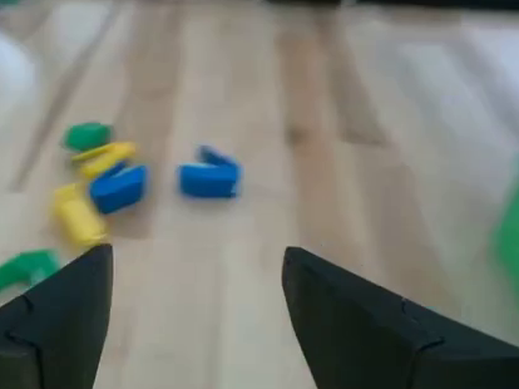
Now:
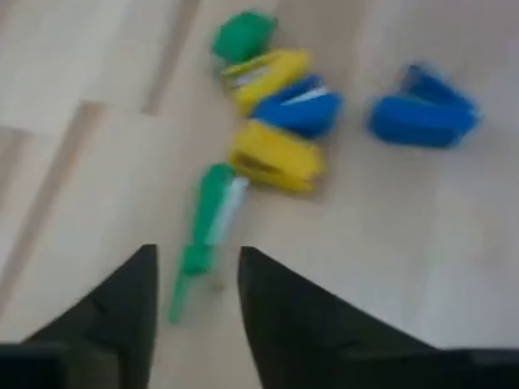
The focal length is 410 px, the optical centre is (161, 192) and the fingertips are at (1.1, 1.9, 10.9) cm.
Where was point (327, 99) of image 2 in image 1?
[142, 169]
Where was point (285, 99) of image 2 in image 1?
[115, 172]
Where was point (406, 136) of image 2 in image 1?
[200, 189]
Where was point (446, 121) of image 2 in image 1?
[223, 176]
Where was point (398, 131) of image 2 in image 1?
[194, 186]
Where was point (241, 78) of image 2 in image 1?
[87, 162]
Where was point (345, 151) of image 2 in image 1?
[163, 204]
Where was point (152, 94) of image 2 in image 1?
[19, 178]
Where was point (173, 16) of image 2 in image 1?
[37, 129]
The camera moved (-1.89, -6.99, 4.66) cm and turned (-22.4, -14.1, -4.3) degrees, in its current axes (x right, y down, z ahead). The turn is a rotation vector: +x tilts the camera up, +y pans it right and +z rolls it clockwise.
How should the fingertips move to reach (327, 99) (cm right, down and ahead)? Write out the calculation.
Match in image 1: (142, 169)
Lens distortion: small
Without the rotation = (142, 169) rotated by (22.4, 14.1, 4.3) degrees = (258, -5)
Disparity in y = -5 - 99 = -104 px
Pixels from centre = -5 - 192 = -197 px
Depth = (focal length * move down - pixels from centre * move ahead) / disparity = (410 * (-6.99) - (-197) * 4.66) / (-104) = (-2865.9 - (-918.02)) / (-104) = -1947.88 / (-104) = 18.7 cm
Right of the camera = (x - centre x) * depth / focal length = (327 - 161) * 18.7 / 410 = 7.6 cm
Down from the camera = (y - centre y) * depth / focal length = (99 - 192) * 18.7 / 410 = -4.2 cm
From the fingertips = (right, down, depth) - fingertips = (7.6, -4.2, 18.7) - (1.1, 1.9, 10.9) = (6.5, -6.1, 7.8) cm
Between the fingers? no
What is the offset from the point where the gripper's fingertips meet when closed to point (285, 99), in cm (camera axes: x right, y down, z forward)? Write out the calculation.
Match in image 1: (115, 172)
Lens distortion: small
Without the rotation = (115, 172) rotated by (22.4, 14.1, 4.3) degrees = (227, -2)
Disparity in y = -2 - 99 = -101 px
Pixels from centre = -2 - 192 = -194 px
Depth = (focal length * move down - pixels from centre * move ahead) / disparity = (410 * (-6.99) - (-194) * 4.66) / (-101) = (-2865.9 - (-904.04)) / (-101) = -1961.86 / (-101) = 19.4 cm
Right of the camera = (x - centre x) * depth / focal length = (285 - 161) * 19.4 / 410 = 5.9 cm
Down from the camera = (y - centre y) * depth / focal length = (99 - 192) * 19.4 / 410 = -4.4 cm
From the fingertips = (right, down, depth) - fingertips = (5.9, -4.4, 19.4) - (1.1, 1.9, 10.9) = (4.8, -6.3, 8.5) cm
Between the fingers? no
